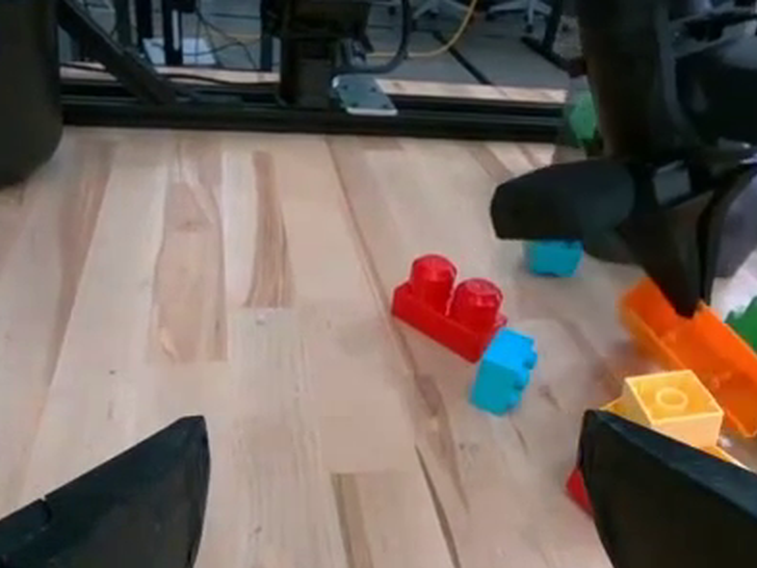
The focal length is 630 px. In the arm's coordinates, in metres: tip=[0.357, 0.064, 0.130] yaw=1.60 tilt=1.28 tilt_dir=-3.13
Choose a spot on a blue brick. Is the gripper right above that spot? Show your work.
Blue brick: at (503, 366)
Where the gripper would land: below the picture
Error right in the picture ≈ 0.072 m
Error up in the picture ≈ 0.167 m
Picture right, in the arm's axes = (cos(yaw), sin(yaw)) = (cos(1.60), sin(1.60)) = (-0.029, 1.000)
Picture up, in the arm's axes = (-sin(yaw), cos(yaw)) = (-1.000, -0.029)
Move = error right × picture right + error up × picture up = 0.072 × (-0.029, 1.000) + 0.167 × (-1.000, -0.029) = (-0.169, 0.067) m
Target = tip + move = (0.357, 0.064) + (-0.169, 0.067) = (0.188, 0.131) m
Length of the move = √((-0.169)² + 0.067²) = 0.182 m
Lined up (within 0.02 m)? 0.182 ≥ 0.02, so no
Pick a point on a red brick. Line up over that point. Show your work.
Red brick: at (447, 307)
Where the gripper would land: below the picture
Error right in the picture ≈ 0.054 m
Error up in the picture ≈ 0.233 m
Picture right, in the arm's axes = (cos(yaw), sin(yaw)) = (cos(1.60), sin(1.60)) = (-0.029, 1.000)
Picture up, in the arm's axes = (-sin(yaw), cos(yaw)) = (-1.000, -0.029)
Move = error right × picture right + error up × picture up = 0.054 × (-0.029, 1.000) + 0.233 × (-1.000, -0.029) = (-0.235, 0.047) m
Target = tip + move = (0.357, 0.064) + (-0.235, 0.047) = (0.122, 0.111) m
Length of the move = √((-0.235)² + 0.047²) = 0.240 m
Lined up before the move (within 0.02 m)? 0.240 ≥ 0.02, so no
